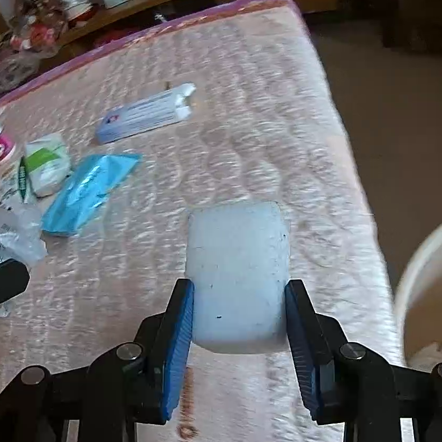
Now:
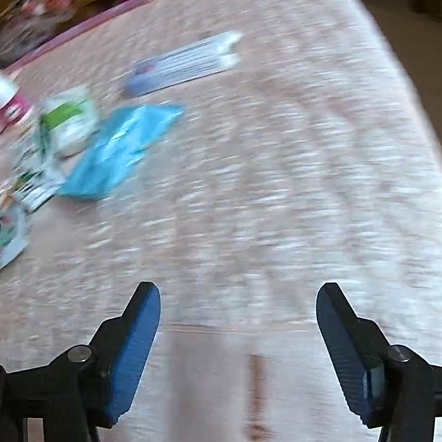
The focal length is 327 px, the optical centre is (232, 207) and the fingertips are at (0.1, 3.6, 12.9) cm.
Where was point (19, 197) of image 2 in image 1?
[1, 231]
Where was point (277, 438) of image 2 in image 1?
[203, 437]
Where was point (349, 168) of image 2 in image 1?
[275, 210]
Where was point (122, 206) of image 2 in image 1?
[87, 243]
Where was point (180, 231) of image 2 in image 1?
[132, 264]
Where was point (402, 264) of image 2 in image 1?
[316, 292]
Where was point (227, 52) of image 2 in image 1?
[184, 104]
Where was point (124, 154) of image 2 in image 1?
[90, 197]
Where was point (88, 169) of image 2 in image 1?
[61, 209]
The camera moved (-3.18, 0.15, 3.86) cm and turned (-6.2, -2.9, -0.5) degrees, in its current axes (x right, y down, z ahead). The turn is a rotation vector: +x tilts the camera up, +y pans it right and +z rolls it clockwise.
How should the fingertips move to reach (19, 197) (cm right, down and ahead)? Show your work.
Same point in image 1: (1, 231)
Lens distortion: too large to triangulate
Depth by eye ≈ 26.4 cm
Right of the camera ≈ -20.4 cm
Down from the camera ≈ -1.0 cm
From the fingertips = (right, down, depth) − fingertips = (-20.4, -1.0, 26.4) − (0.1, 3.6, 12.9) = (-20.5, -4.6, 13.5) cm
If I closed now, would that point be between the fingertips? no
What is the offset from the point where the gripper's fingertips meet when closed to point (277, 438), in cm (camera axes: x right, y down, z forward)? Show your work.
Same point in image 1: (203, 437)
Lens distortion: too large to triangulate
Depth by eye ≈ 13.1 cm
Right of the camera ≈ 2.2 cm
Down from the camera ≈ 11.4 cm
From the fingertips = (right, down, depth) − fingertips = (2.2, 11.4, 13.1) − (0.1, 3.6, 12.9) = (2.1, 7.8, 0.2) cm
If I closed now, would that point be between the fingertips? no
